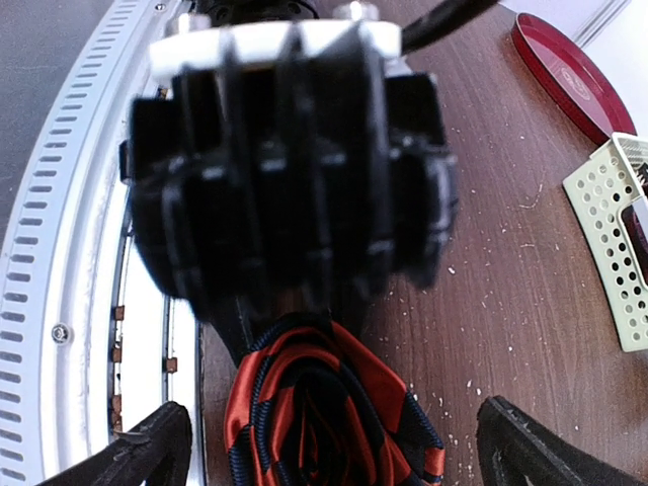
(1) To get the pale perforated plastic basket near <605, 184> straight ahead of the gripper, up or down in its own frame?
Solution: up
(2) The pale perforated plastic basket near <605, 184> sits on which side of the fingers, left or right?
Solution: right
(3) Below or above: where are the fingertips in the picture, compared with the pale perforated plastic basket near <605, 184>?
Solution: below
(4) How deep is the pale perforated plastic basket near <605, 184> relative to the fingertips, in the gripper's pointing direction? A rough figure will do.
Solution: 18 cm
